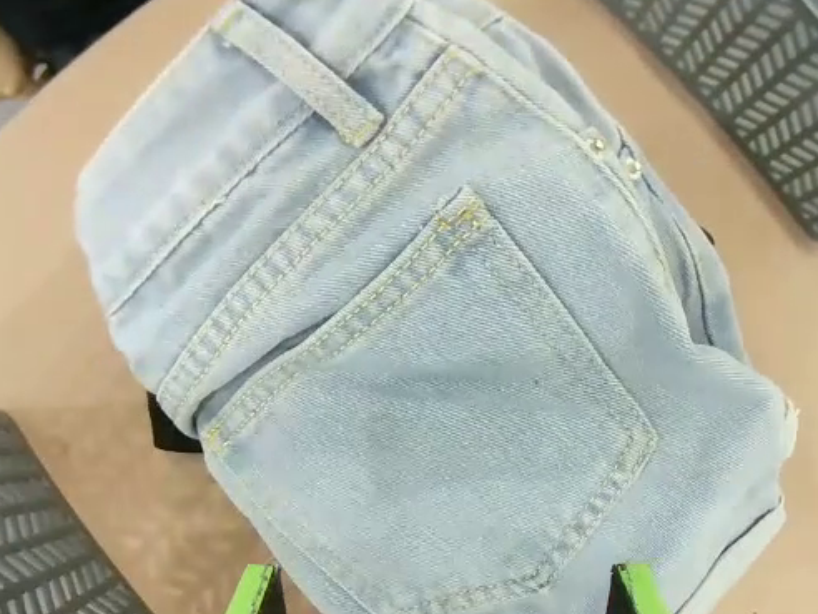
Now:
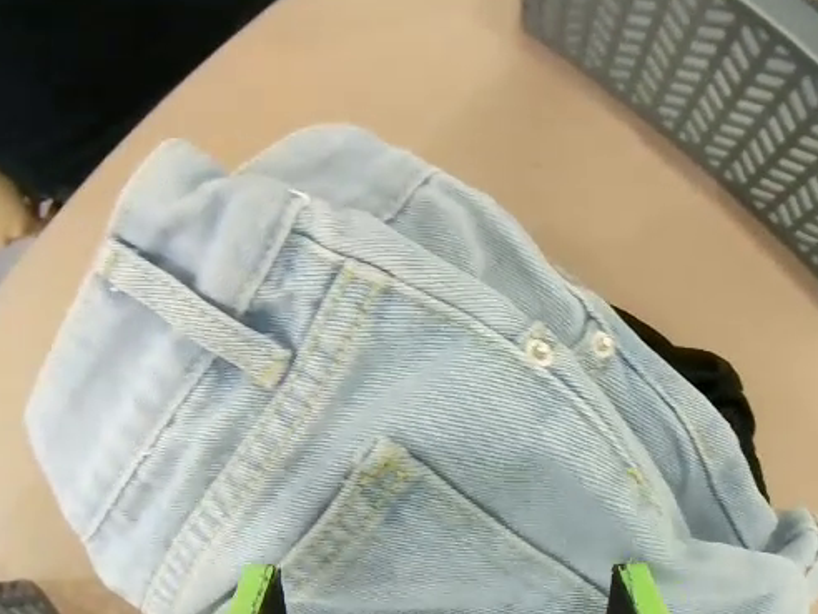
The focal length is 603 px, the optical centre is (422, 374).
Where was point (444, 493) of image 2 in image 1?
[508, 248]
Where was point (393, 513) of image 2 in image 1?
[459, 264]
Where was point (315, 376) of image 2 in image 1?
[403, 139]
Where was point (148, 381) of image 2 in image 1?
[236, 134]
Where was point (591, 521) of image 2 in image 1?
[624, 296]
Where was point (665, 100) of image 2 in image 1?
[670, 30]
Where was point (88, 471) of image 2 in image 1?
[146, 225]
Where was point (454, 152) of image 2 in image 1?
hidden
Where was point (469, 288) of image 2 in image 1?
[542, 89]
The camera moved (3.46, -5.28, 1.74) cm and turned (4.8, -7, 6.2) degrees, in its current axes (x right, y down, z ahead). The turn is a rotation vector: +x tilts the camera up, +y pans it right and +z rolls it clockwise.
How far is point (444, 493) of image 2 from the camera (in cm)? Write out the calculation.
Match in image 1: (508, 248)
Lens distortion: small
Without the rotation = (508, 248) rotated by (-4.8, 7, -6.2) degrees = (571, 285)
Shift in y = 285 - 493 = -208 px
Pixels from centre = 285 - 374 = -89 px
Depth = (focal length × move down - pixels from centre × move ahead) / shift = (603 × (-5.28) - (-89) × 1.74) / (-208) = (-3183.84 - (-154.86)) / (-208) = -3028.98 / (-208) = 14.6 cm
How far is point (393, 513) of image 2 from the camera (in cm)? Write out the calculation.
Match in image 1: (459, 264)
Lens distortion: small
Without the rotation = (459, 264) rotated by (-4.8, 7, -6.2) degrees = (523, 307)
Shift in y = 307 - 513 = -206 px
Pixels from centre = 307 - 374 = -67 px
Depth = (focal length × move down - pixels from centre × move ahead) / shift = (603 × (-5.28) - (-67) × 1.74) / (-206) = (-3183.84 - (-116.58)) / (-206) = -3067.26 / (-206) = 14.9 cm
